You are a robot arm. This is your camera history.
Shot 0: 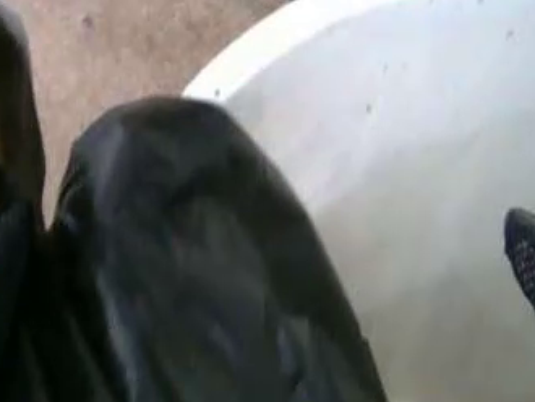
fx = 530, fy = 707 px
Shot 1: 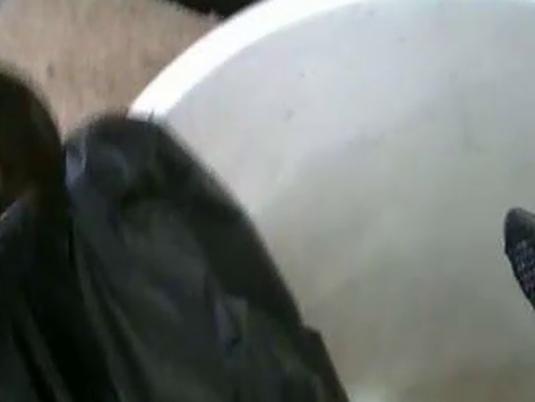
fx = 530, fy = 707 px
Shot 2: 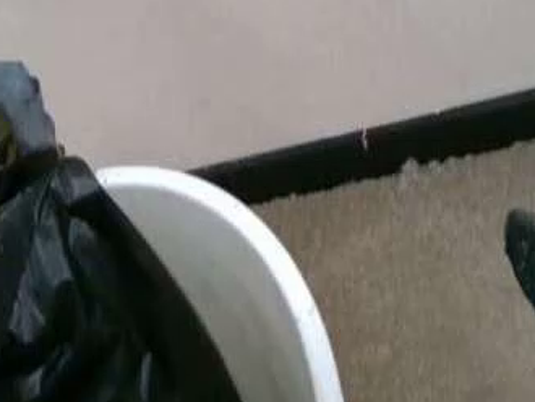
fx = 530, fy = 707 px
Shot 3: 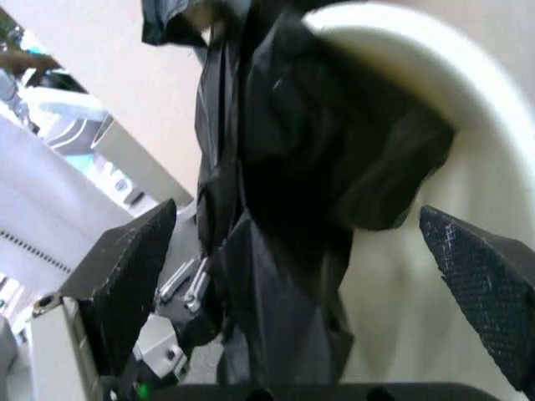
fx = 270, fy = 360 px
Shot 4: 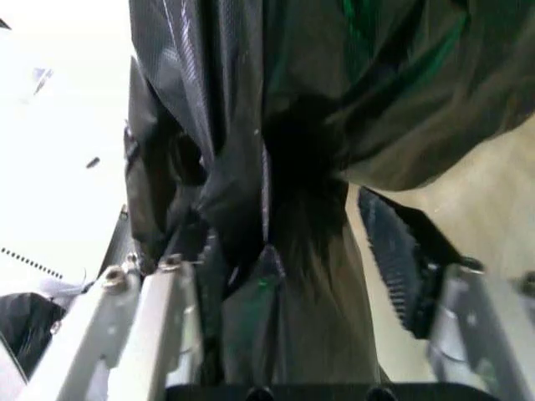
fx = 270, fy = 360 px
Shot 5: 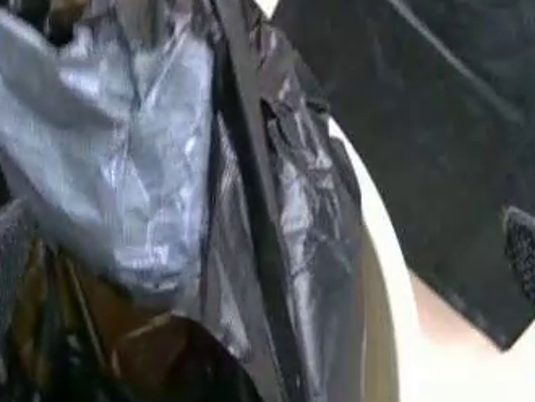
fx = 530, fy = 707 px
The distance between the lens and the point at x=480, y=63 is 17 inches.
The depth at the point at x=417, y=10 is 18 inches.
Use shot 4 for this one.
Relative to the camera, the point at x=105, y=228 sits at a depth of 45 inches.
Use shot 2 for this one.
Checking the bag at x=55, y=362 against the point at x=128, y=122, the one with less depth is the bag at x=55, y=362.
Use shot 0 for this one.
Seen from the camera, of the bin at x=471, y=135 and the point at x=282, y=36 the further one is the bin at x=471, y=135.
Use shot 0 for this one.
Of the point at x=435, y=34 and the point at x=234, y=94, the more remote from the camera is the point at x=435, y=34.
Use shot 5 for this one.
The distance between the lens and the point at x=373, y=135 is 19 inches.
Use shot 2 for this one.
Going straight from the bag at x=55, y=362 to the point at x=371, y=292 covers 14 inches.
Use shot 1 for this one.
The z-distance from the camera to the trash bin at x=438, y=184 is 10 inches.
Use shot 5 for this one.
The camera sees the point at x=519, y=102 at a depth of 17 inches.
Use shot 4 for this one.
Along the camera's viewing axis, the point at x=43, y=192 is 39 inches out.
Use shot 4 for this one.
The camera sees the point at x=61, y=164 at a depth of 42 inches.
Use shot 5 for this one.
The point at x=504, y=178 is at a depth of 17 inches.
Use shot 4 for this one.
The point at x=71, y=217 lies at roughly 41 inches from the camera.
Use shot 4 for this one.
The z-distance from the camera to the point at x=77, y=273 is 41 inches.
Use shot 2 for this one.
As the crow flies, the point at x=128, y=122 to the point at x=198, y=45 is 4 inches.
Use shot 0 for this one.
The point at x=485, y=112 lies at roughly 8 inches from the camera.
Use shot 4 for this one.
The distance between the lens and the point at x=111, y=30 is 18 inches.
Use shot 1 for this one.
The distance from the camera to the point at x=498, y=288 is 11 inches.
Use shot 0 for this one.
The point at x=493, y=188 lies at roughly 9 inches from the camera.
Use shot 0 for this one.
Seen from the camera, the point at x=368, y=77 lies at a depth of 7 inches.
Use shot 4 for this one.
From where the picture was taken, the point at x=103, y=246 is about 44 inches away.
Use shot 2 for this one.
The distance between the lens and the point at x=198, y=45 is 20 inches.
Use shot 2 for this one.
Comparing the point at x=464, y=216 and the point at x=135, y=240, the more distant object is the point at x=464, y=216.
